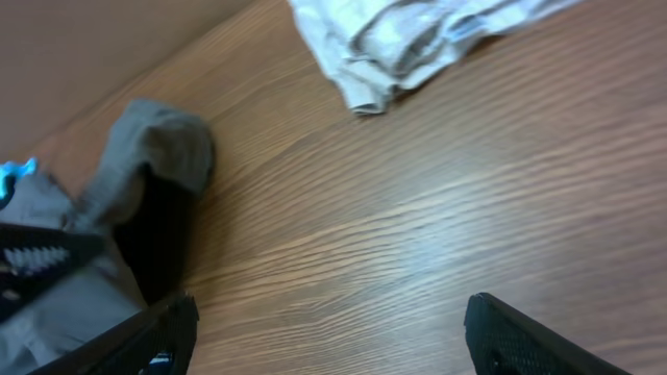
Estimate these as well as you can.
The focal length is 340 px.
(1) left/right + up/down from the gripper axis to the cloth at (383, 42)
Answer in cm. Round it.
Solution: right: 5 cm and up: 6 cm
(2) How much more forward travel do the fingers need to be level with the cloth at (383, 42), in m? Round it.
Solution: around 0.30 m
